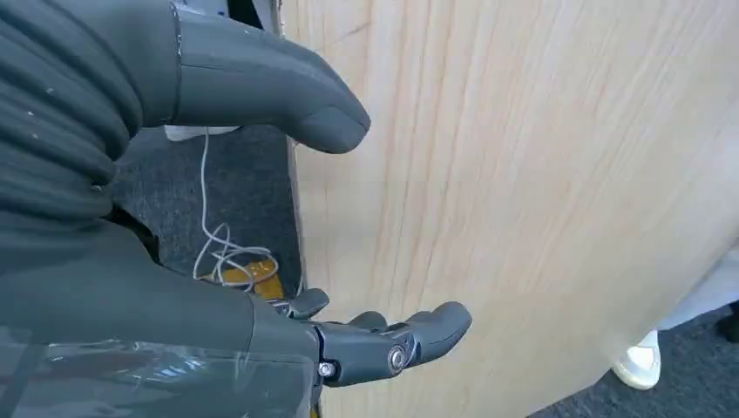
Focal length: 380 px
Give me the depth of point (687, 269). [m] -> 0.509 m, roughly.
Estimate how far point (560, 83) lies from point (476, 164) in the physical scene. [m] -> Looks like 0.060 m.
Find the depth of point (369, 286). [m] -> That's 0.248 m.
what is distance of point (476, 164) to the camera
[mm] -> Approximately 213 mm.
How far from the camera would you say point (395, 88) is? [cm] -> It's roughly 16.3 cm from the lens.
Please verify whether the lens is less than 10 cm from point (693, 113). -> No.
